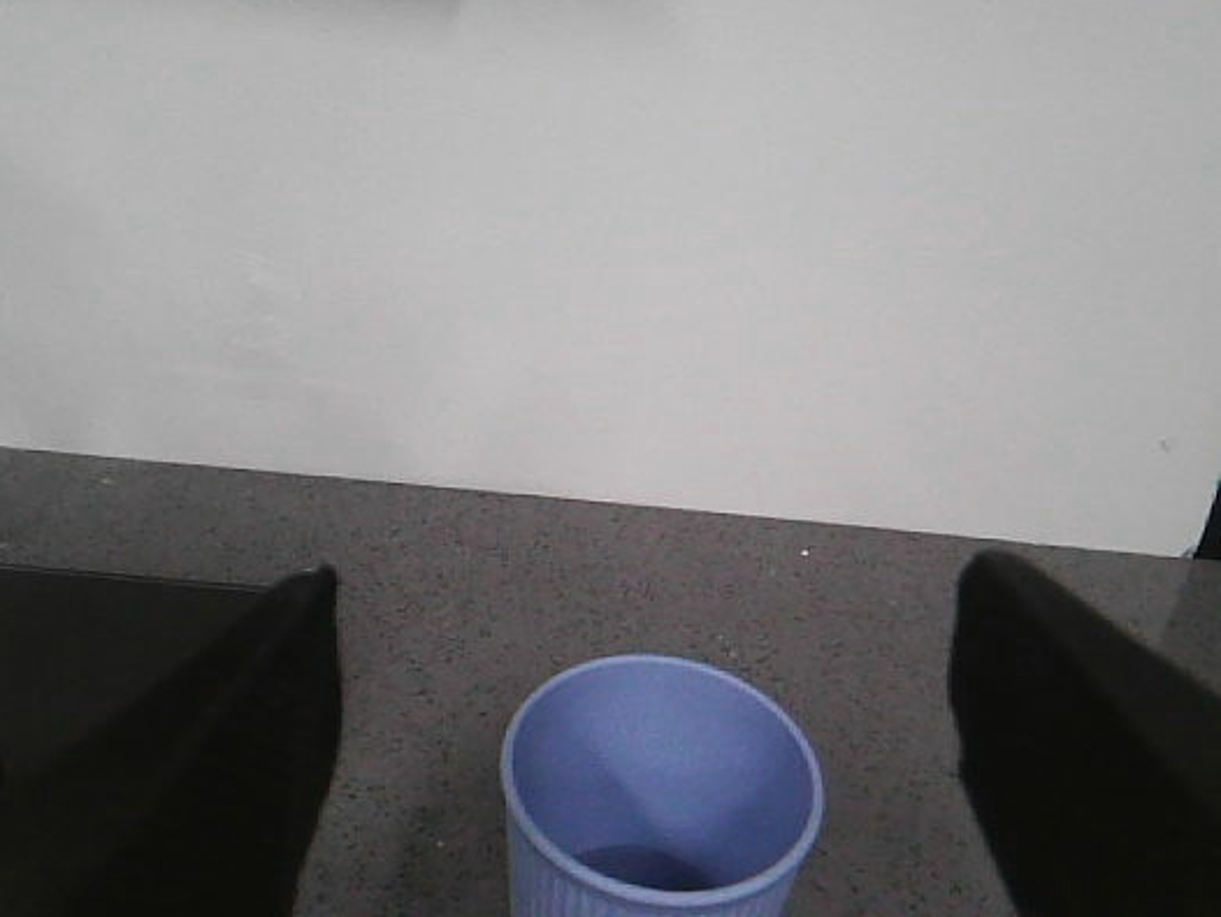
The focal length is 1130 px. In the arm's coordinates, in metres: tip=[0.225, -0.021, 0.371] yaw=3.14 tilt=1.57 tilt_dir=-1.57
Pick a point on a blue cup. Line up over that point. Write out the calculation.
Blue cup: pixel (658, 778)
Going straight down, the gripper lands: below the picture
Gap right in the picture: about 0.019 m
Gap up in the picture: about 0.170 m
Picture right, in the arm's axes = (cos(yaw), sin(yaw)) = (cos(3.14), sin(3.14)) = (-1.000, 0.002)
Picture up, in the arm's axes = (-sin(yaw), cos(yaw)) = (-0.002, -1.000)
Move = gap right * picture right + gap up * picture up = 0.019 * (-1.000, 0.002) + 0.170 * (-0.002, -1.000) = (-0.019, -0.170) m
Target = tip + move = (0.225, -0.021) + (-0.019, -0.170) = (0.206, -0.191) m
Length of the move = sqrt((-0.019)^2 + (-0.170)^2) = 0.171 m
Lined up already (within 0.02 m)? 0.171 >= 0.02, so no
